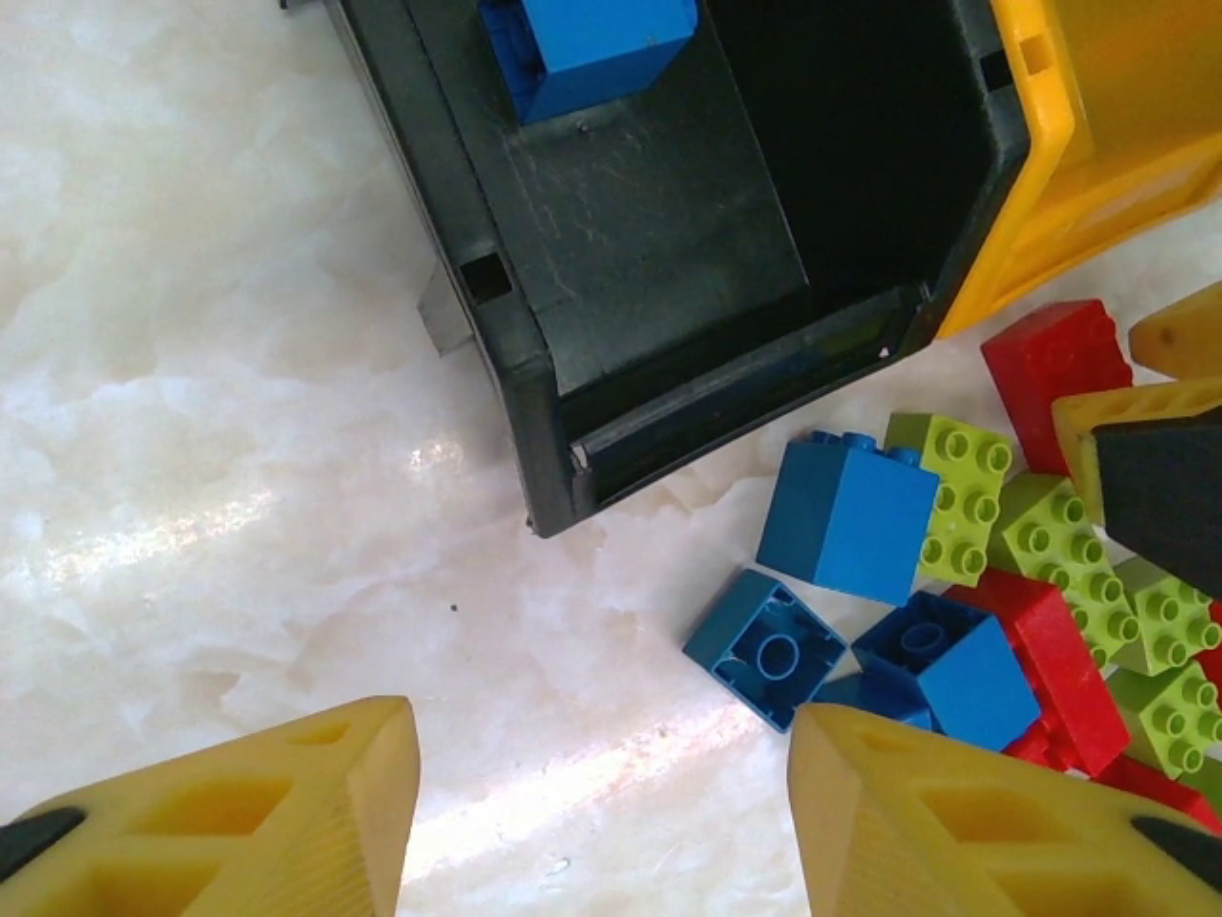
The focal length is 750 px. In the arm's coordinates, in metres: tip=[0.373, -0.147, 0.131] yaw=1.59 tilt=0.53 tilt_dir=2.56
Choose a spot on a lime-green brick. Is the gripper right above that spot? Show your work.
Lime-green brick: at (1169, 707)
Spot straight below the gripper: (466, 580)
Error right in the image: about 0.237 m
Error up in the image: about -0.052 m
Image right, in the arm's axes = (cos(yaw), sin(yaw)) = (cos(1.59), sin(1.59)) = (-0.019, 1.000)
Image up, in the arm's axes = (-sin(yaw), cos(yaw)) = (-1.000, -0.019)
Move = error right * image right + error up * image up = 0.237 * (-0.019, 1.000) + (-0.052) * (-1.000, -0.019) = (0.047, 0.238) m
New position = tip + move = (0.373, -0.147) + (0.047, 0.238) = (0.420, 0.091) m
Length of the move = sqrt(0.047^2 + 0.238^2) = 0.243 m
Lined up (within 0.02 m)? 0.243 >= 0.02, so no
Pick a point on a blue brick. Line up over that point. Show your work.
Blue brick: at (760, 640)
Spot straight below the gripper: (466, 580)
Error right in the image: about 0.079 m
Error up in the image: about -0.017 m
Image right, in the arm's axes = (cos(yaw), sin(yaw)) = (cos(1.59), sin(1.59)) = (-0.019, 1.000)
Image up, in the arm's axes = (-sin(yaw), cos(yaw)) = (-1.000, -0.019)
Move = error right * image right + error up * image up = 0.079 * (-0.019, 1.000) + (-0.017) * (-1.000, -0.019) = (0.015, 0.079) m
New position = tip + move = (0.373, -0.147) + (0.015, 0.079) = (0.388, -0.068) m
Length of the move = sqrt(0.015^2 + 0.079^2) = 0.080 m
Already lined up (within 0.02 m)? 0.080 >= 0.02, so no
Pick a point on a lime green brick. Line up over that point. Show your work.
Lime green brick: at (969, 457)
Spot straight below the gripper: (466, 580)
Error right in the image: about 0.147 m
Error up in the image: about 0.035 m
Image right, in the arm's axes = (cos(yaw), sin(yaw)) = (cos(1.59), sin(1.59)) = (-0.019, 1.000)
Image up, in the arm's axes = (-sin(yaw), cos(yaw)) = (-1.000, -0.019)
Move = error right * image right + error up * image up = 0.147 * (-0.019, 1.000) + 0.035 * (-1.000, -0.019) = (-0.038, 0.146) m
New position = tip + move = (0.373, -0.147) + (-0.038, 0.146) = (0.335, -0.001) m
Length of the move = sqrt((-0.038)^2 + 0.146^2) = 0.151 m
Already lined up (within 0.02 m)? 0.151 >= 0.02, so no
